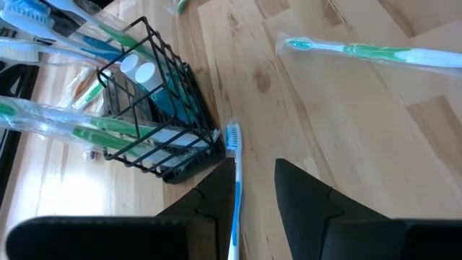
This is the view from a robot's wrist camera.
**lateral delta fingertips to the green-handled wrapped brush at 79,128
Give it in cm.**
13.2 cm left or so.

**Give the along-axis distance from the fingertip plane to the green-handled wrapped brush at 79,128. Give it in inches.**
About 3.0 in, forward only.

